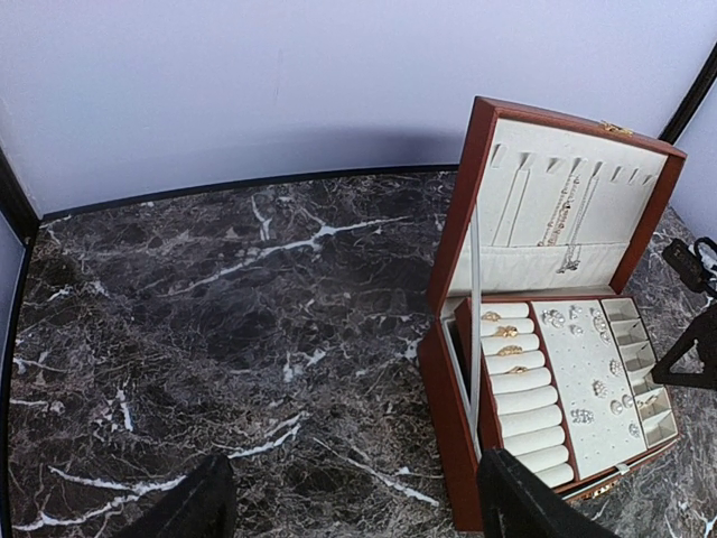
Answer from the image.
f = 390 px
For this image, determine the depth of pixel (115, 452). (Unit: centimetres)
25.2
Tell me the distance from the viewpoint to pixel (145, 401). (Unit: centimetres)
28.2
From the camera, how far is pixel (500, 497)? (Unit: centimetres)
7.7
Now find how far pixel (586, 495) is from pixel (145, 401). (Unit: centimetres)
37.1
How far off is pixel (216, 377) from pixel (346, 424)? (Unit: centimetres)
11.7
